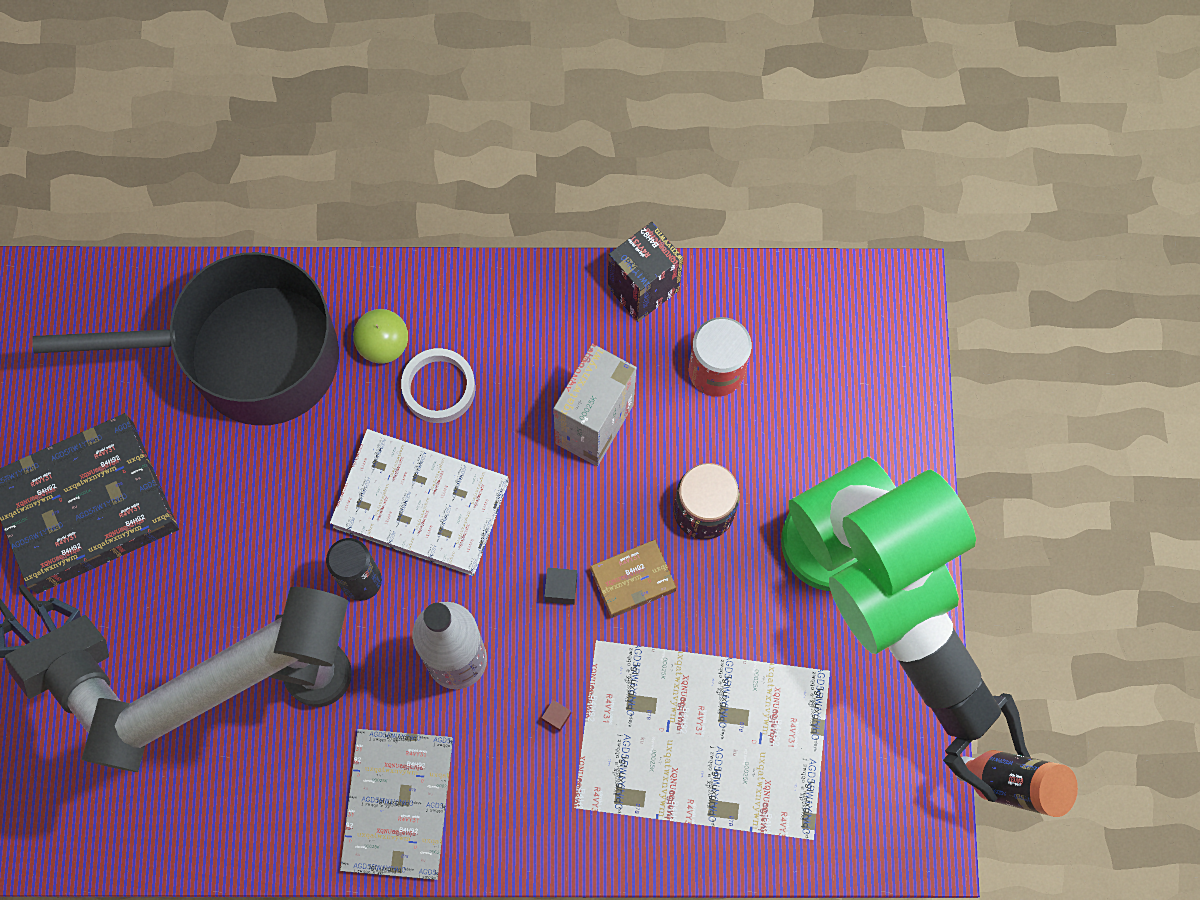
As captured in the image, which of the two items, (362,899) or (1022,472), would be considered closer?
(362,899)

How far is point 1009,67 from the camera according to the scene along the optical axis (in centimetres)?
335.3

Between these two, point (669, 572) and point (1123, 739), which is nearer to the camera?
point (669, 572)

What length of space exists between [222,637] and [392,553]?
23.8 centimetres

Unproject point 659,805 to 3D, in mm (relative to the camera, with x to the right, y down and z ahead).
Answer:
(73, 439, 2191)

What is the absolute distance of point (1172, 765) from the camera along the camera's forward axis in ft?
9.844

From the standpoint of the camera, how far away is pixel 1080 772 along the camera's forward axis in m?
2.996

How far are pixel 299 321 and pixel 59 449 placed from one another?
349 millimetres

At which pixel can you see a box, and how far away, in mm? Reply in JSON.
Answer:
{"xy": [644, 271], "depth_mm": 2253}

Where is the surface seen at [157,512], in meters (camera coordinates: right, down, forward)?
(-0.558, 0.079, 2.241)

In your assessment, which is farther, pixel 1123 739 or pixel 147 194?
pixel 147 194

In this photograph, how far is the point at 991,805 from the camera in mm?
2981

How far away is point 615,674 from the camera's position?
223.5 centimetres

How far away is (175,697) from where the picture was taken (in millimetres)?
1891

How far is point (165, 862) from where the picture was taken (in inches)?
85.42

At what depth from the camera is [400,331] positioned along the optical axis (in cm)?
230.0

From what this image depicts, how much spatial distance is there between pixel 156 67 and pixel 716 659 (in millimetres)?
1775

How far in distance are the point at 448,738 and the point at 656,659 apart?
27.8 cm
